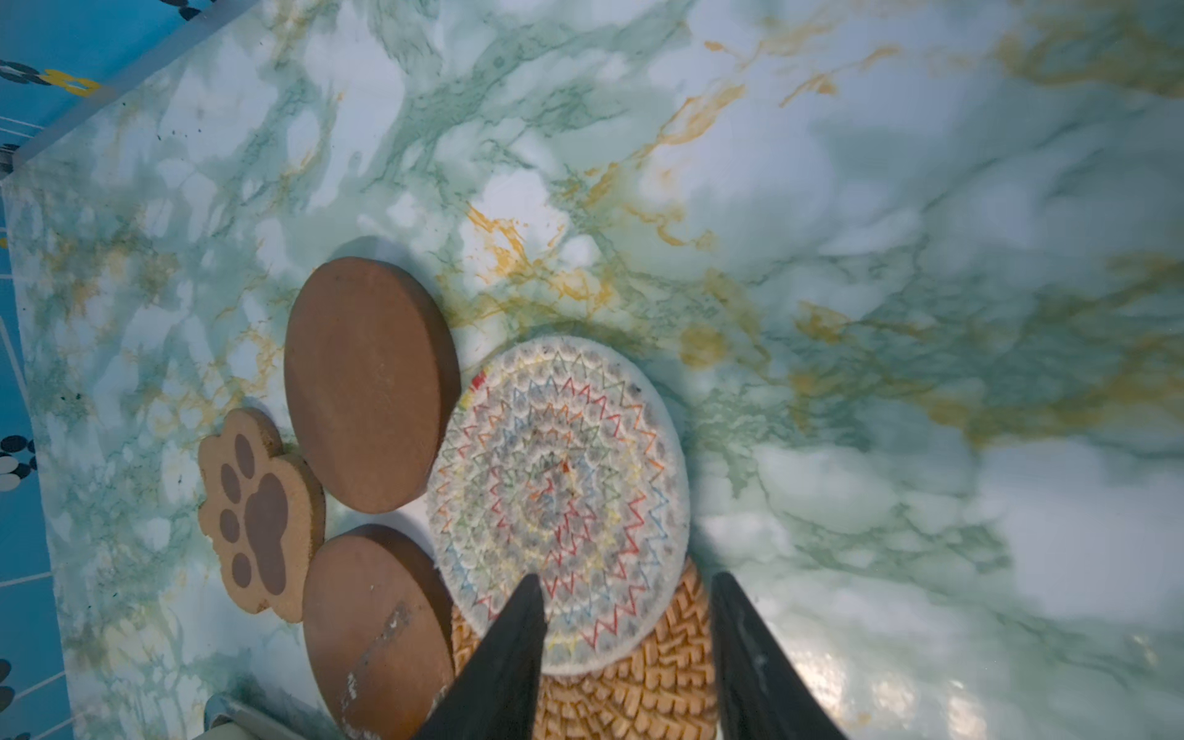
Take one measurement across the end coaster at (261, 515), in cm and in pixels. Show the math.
Real size ≈ 11.1 cm
Edge pixels: (260, 412), (262, 609)
Apparent size = √((262 − 260)² + (609 − 412)²) = 197 px
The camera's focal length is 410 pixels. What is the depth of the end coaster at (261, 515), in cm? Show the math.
Distance from the camera = focal length × real size / apparent size = 410 × 11.1 / 197 = 23.1 cm
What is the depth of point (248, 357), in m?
0.243
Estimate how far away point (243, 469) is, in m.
0.242
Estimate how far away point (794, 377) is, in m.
0.122
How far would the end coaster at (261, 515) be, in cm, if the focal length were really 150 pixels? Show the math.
Distance from the camera = focal length × real size / apparent size = 150 × 11.1 / 197 = 8.5 cm
